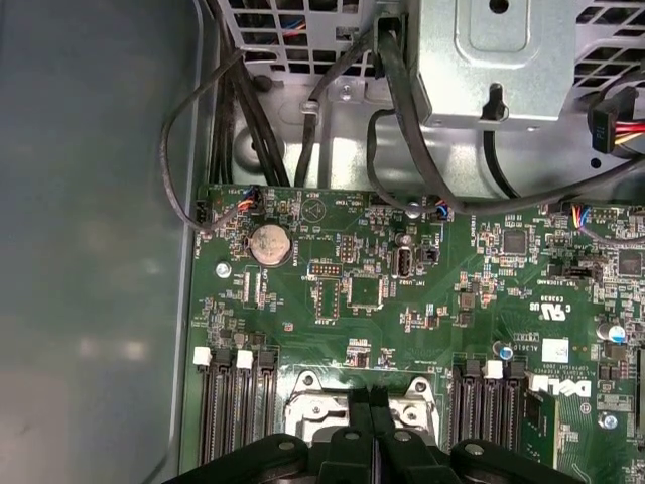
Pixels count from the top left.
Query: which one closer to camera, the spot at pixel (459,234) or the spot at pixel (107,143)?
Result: the spot at pixel (107,143)
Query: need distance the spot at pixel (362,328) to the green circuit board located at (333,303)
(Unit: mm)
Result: 19 mm
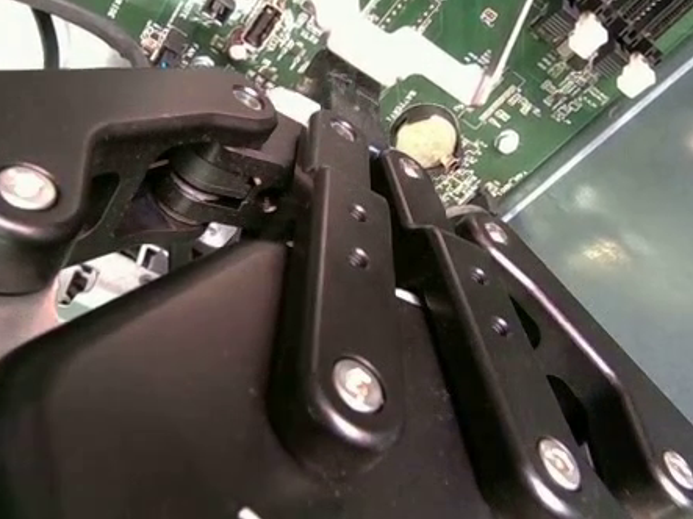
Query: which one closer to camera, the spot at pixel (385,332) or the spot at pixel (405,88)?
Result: the spot at pixel (385,332)
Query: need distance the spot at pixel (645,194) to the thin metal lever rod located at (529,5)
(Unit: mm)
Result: 64 mm
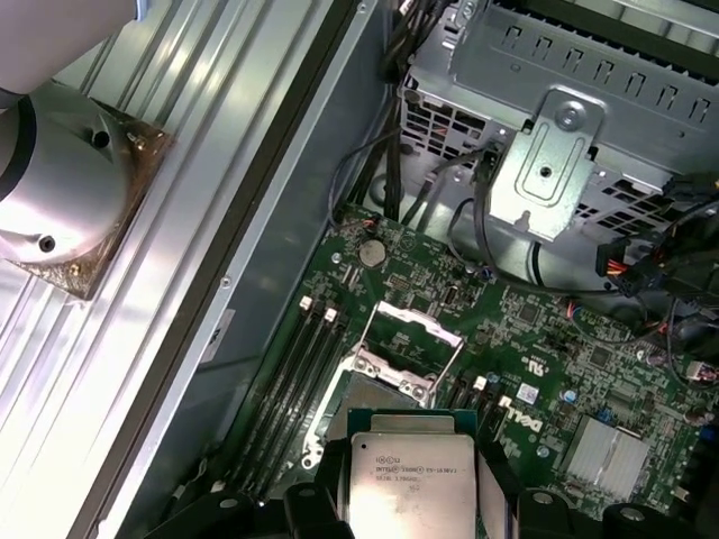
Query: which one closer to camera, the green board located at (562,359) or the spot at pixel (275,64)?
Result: the green board located at (562,359)
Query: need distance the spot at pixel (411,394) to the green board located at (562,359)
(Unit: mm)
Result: 112 mm
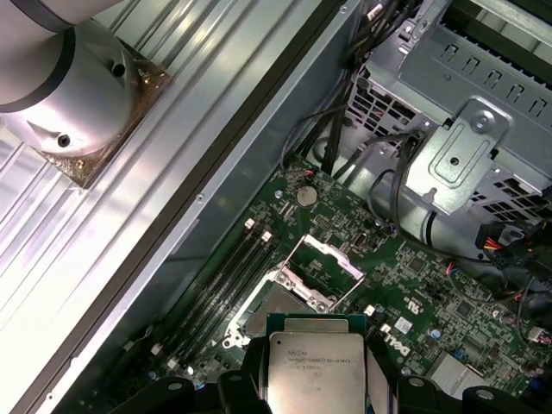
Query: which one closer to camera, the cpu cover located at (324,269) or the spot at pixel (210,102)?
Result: the cpu cover located at (324,269)
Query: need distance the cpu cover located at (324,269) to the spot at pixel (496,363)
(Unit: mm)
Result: 177 mm
